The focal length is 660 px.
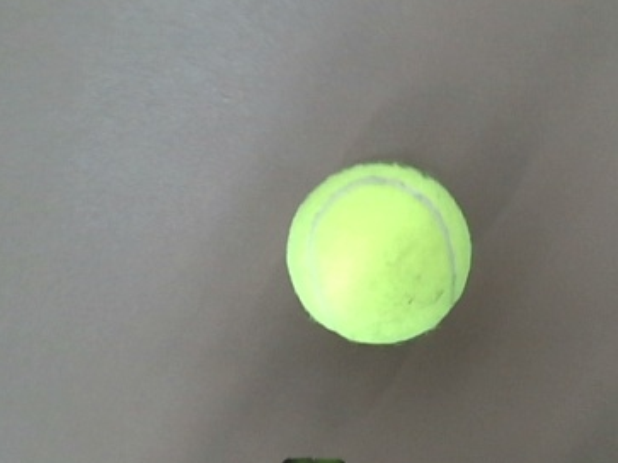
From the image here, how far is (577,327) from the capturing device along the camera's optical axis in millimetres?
280

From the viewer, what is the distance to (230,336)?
0.275 m

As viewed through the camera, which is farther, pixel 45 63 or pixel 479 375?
pixel 479 375

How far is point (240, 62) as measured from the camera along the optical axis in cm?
26.0

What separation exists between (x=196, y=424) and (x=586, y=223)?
0.186m

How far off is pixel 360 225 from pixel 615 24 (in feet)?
0.464

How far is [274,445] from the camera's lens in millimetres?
282

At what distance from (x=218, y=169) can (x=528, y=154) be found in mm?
127

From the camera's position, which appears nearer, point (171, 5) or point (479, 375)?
point (171, 5)

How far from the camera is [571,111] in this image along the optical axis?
0.266m

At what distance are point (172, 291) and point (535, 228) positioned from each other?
0.153 meters

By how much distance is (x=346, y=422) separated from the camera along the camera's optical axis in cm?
28.2

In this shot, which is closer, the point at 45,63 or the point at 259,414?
the point at 45,63

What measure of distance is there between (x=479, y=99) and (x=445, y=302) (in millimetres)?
87

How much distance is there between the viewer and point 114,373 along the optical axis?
275 mm

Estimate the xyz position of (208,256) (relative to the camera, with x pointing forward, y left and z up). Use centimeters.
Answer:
(27.0, 4.0, -1.0)

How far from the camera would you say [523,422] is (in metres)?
0.285

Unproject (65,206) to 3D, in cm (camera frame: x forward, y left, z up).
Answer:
(26.5, 9.5, 1.0)

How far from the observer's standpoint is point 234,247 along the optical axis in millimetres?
270

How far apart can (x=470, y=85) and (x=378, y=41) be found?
41 millimetres

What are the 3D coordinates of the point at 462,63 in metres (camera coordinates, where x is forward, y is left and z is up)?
(0.262, -0.062, 0.067)
